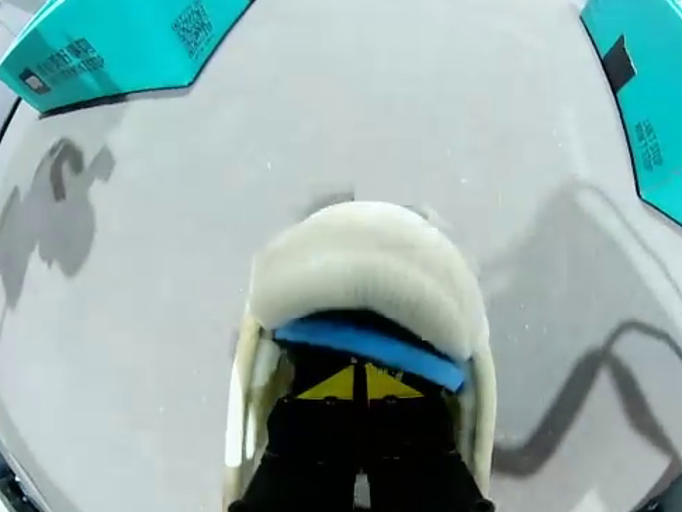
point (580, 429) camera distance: 130mm
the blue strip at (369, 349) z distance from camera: 90mm
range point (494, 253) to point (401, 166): 77mm
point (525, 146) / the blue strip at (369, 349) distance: 180mm
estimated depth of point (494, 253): 160mm
